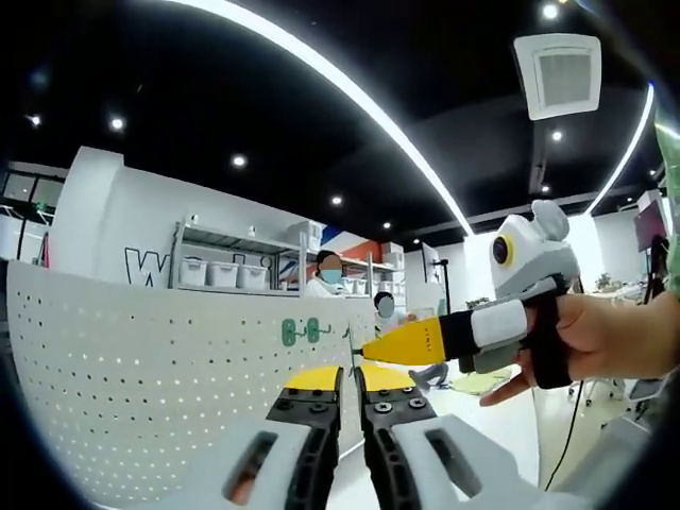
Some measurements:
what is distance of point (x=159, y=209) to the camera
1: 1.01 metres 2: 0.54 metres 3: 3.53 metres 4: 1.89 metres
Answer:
4
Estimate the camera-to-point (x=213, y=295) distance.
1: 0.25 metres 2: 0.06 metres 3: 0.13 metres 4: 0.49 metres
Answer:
1
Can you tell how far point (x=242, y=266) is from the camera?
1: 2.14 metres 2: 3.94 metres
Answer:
1
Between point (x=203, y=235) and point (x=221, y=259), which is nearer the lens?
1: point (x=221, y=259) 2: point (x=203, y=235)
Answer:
2
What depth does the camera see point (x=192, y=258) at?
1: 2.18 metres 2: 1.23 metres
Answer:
1
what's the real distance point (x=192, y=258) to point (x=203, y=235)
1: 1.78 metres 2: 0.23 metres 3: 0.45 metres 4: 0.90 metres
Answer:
3
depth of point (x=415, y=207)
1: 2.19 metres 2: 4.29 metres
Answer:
2
